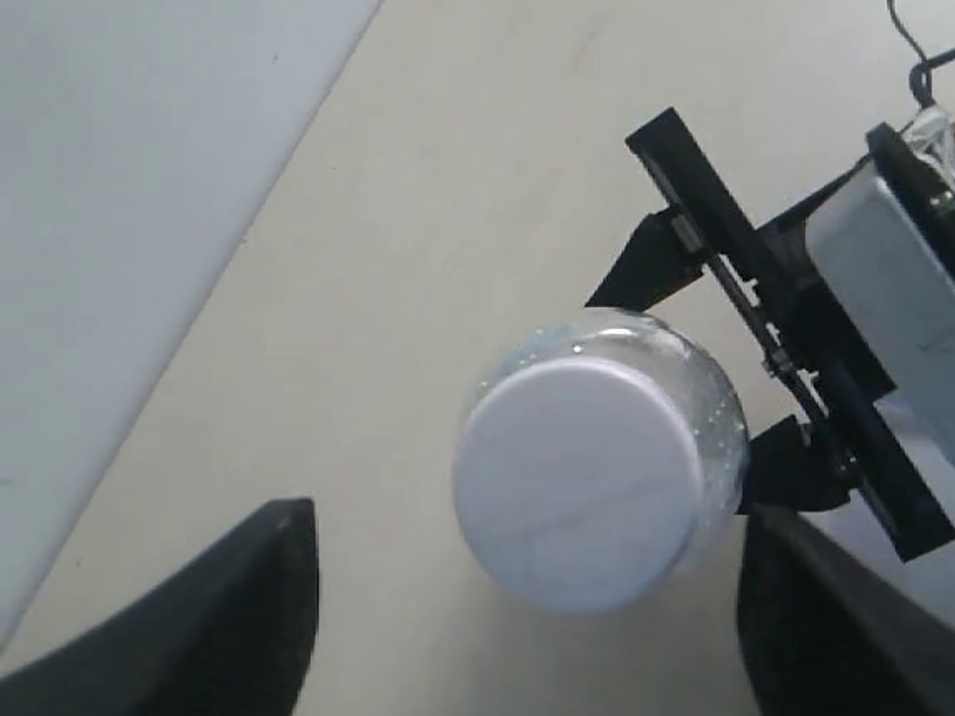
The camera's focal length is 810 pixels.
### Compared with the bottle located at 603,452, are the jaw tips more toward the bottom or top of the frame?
bottom

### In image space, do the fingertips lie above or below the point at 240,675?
above

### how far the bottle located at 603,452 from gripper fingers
about 0.7 in

